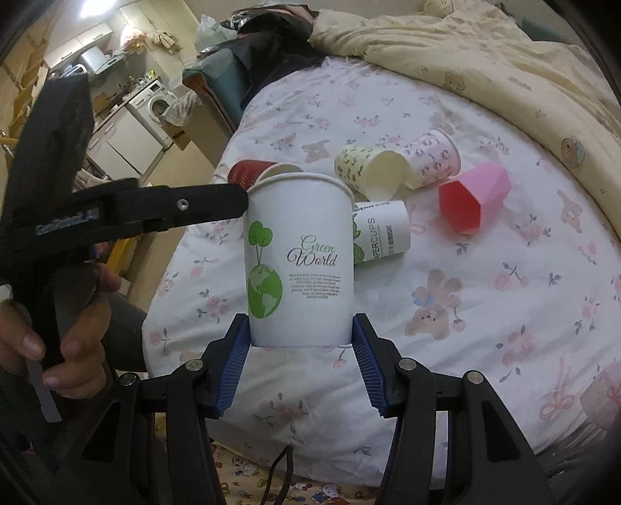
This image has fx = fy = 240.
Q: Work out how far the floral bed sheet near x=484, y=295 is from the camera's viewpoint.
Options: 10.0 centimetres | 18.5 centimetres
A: 18.5 centimetres
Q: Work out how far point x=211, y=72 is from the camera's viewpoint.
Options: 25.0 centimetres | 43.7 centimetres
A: 43.7 centimetres
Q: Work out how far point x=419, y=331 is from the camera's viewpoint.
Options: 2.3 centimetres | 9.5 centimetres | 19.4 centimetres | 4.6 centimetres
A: 19.4 centimetres
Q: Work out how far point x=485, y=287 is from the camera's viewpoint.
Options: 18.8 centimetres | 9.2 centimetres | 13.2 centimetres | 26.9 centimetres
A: 18.8 centimetres
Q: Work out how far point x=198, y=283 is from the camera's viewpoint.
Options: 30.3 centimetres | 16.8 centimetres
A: 30.3 centimetres
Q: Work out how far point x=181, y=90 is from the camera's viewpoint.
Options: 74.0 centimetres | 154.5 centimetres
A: 74.0 centimetres
